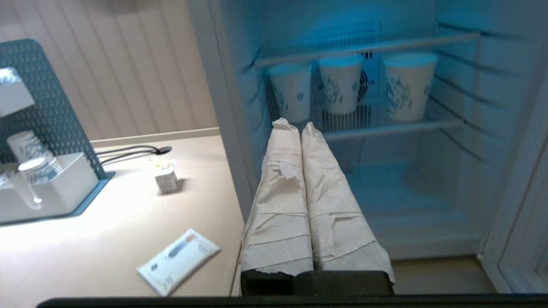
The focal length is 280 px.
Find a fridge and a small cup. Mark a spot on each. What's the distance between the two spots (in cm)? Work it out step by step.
Fridge: at (446, 172), depth ≈ 47.5 cm
Small cup: at (290, 75), depth ≈ 44.5 cm
Offset across the image ≈ 31.5 cm
Depth offset = 47.5 - 44.5 = 3.0 cm
Distance = √(offset across the image² + depth offset²) = √(31.5² + 3.0²) = 31.6 cm
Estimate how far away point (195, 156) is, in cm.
88.6
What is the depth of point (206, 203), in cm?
66.2
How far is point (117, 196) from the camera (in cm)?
75.2
